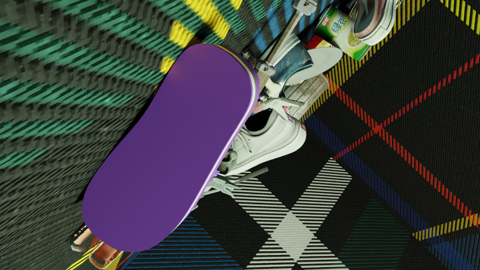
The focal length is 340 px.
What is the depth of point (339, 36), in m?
0.700
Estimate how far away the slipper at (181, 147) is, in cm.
38.6
